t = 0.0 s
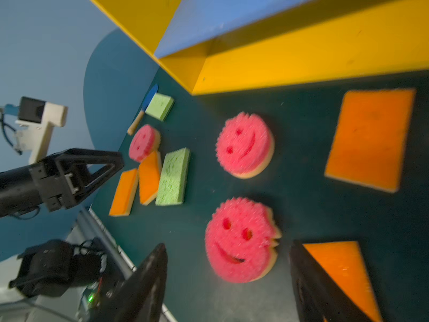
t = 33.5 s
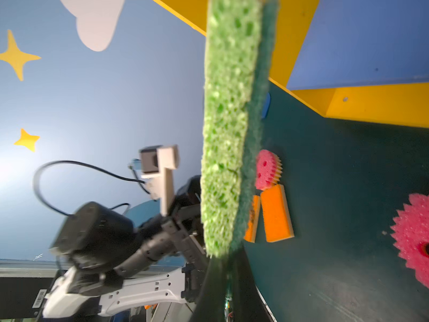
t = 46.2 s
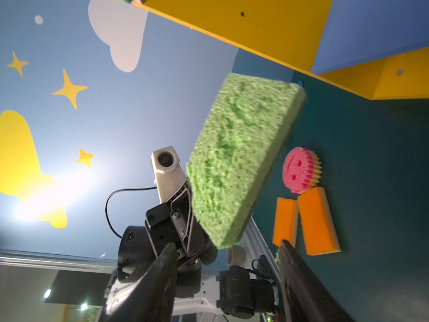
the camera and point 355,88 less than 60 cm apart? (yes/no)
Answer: Yes.
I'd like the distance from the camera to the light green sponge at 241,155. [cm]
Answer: 12.2
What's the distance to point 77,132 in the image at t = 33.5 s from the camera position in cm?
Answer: 58.6
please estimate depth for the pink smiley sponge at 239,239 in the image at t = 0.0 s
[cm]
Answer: 24.9
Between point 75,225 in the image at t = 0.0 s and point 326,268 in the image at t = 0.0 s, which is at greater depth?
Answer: point 75,225 in the image at t = 0.0 s
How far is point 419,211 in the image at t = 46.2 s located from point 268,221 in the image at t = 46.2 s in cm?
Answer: 38.6
